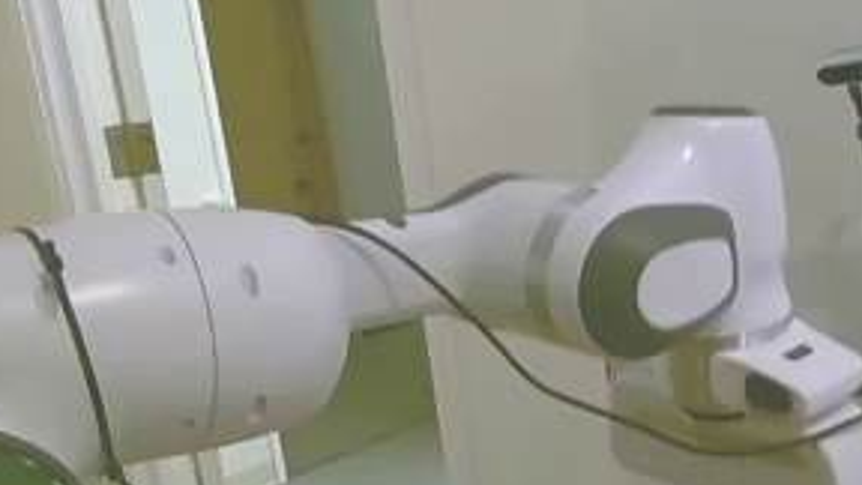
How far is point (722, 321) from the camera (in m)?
0.702
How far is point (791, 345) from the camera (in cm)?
71.8
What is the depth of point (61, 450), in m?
0.461
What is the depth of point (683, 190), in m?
0.656
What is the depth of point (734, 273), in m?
0.665
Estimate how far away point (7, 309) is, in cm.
44.7
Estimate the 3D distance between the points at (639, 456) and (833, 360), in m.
0.170
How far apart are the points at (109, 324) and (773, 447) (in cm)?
42.4
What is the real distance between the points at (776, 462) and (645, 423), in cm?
11.0
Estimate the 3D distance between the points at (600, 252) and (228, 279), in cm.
21.5
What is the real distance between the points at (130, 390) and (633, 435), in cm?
42.8
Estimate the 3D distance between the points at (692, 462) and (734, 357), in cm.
10.5
